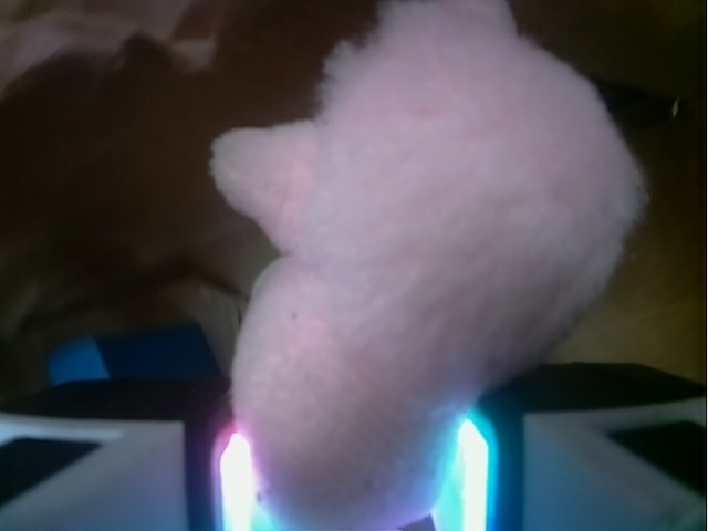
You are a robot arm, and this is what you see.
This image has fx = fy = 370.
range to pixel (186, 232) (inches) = 5.6
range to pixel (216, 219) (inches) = 5.6
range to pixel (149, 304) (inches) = 5.8
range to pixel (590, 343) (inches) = 5.0
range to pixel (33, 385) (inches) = 6.0
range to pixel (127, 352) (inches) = 4.2
